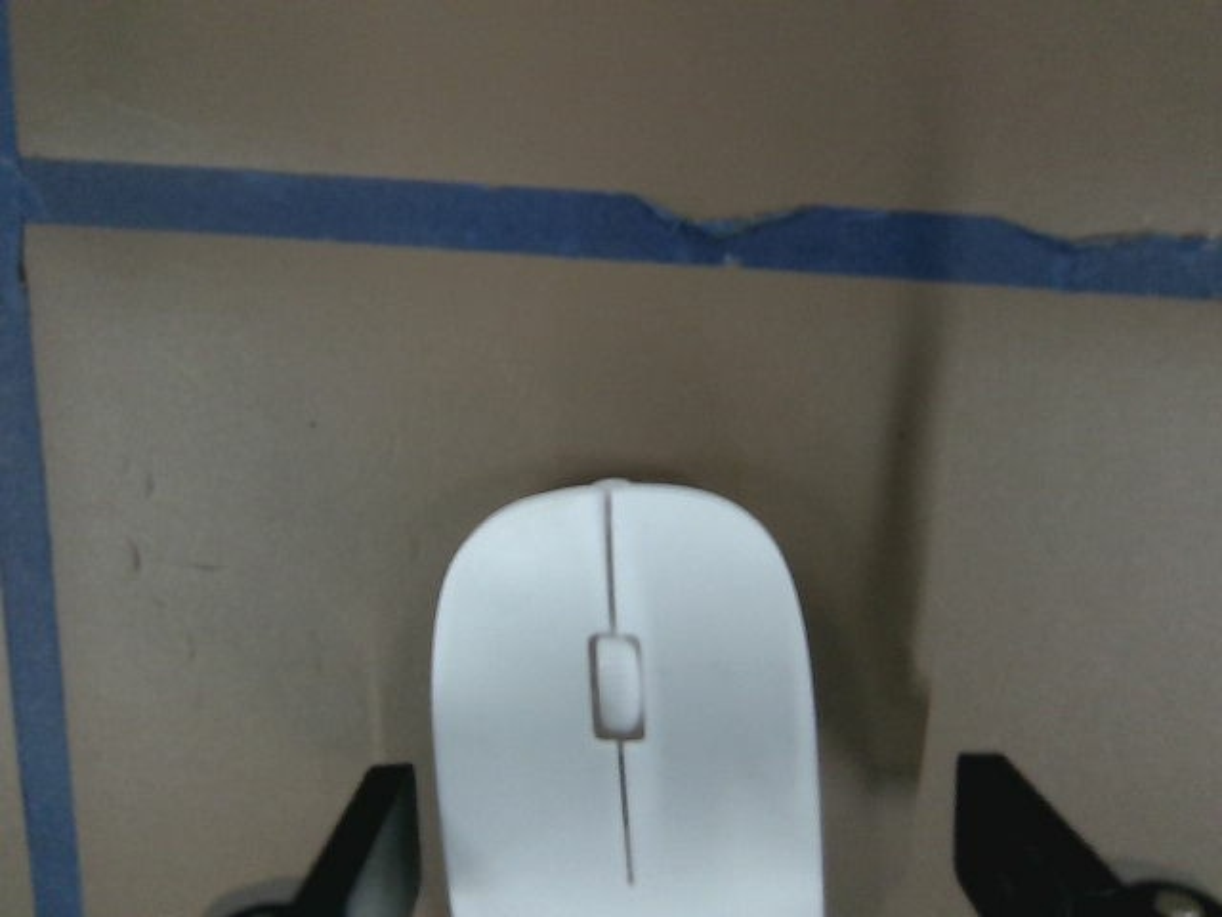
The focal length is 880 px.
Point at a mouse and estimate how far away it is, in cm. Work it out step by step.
Position in the image: (625, 753)
Edges: (432, 698), (814, 698)
Size in pixels = 814 − 432 = 382 px
Actual size ≈ 5.7 cm
Distance = focal length × actual size ÷ size in pixels = 880 × 5.7 ÷ 382 = 13.1 cm
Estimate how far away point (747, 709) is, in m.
0.130
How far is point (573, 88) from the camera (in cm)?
13.1
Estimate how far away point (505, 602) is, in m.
0.133
